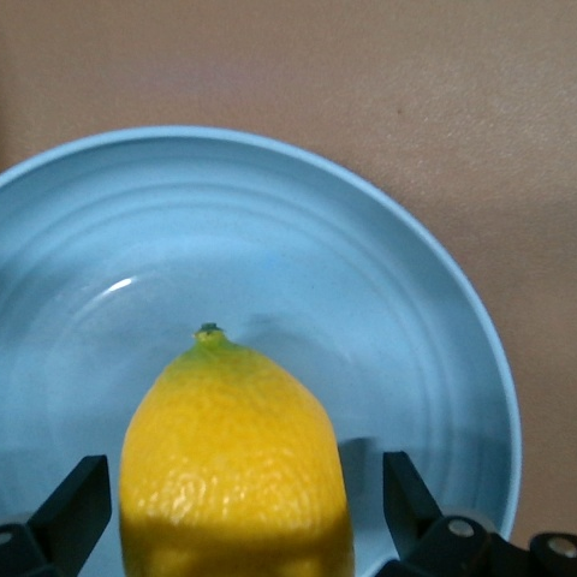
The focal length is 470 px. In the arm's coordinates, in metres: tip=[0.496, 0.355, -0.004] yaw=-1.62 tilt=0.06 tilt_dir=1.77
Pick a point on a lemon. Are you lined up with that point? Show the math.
Lemon: at (233, 486)
Spot straight below the gripper: (247, 459)
Gap right in the image: about 0.006 m, ignoring height (the point only appears left of the landing spot because of the viewpoint)
Gap up in the image: about 0.026 m, ignoring height (the point only appears below the landing spot because of the viewpoint)
Image right, in the arm's axes = (cos(yaw), sin(yaw)) = (cos(-1.62), sin(-1.62)) = (-0.049, -0.999)
Image up, in the arm's axes = (-sin(yaw), cos(yaw)) = (0.999, -0.049)
Move = gap right * image right + gap up * image up = 0.006 * (-0.049, -0.999) + 0.026 * (0.999, -0.049) = (0.026, -0.007) m
Target = tip + move = (0.496, 0.355) + (0.026, -0.007) = (0.522, 0.348) m
Length of the move = sqrt(0.026^2 + (-0.007)^2) = 0.027 m
Lined up (within 0.02 m)? 0.027 >= 0.02, so no
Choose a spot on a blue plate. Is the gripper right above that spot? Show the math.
Blue plate: at (52, 295)
Spot straight below the gripper: (247, 459)
Gap right in the image: about -0.057 m
Gap up in the image: about 0.061 m
Image right, in the arm's axes = (cos(yaw), sin(yaw)) = (cos(-1.62), sin(-1.62)) = (-0.049, -0.999)
Image up, in the arm's axes = (-sin(yaw), cos(yaw)) = (0.999, -0.049)
Move = gap right * image right + gap up * image up = -0.057 * (-0.049, -0.999) + 0.061 * (0.999, -0.049) = (0.064, 0.054) m
Target = tip + move = (0.496, 0.355) + (0.064, 0.054) = (0.560, 0.409) m
Length of the move = sqrt(0.064^2 + 0.054^2) = 0.084 m
Lined up (within 0.02 m)? 0.084 >= 0.02, so no
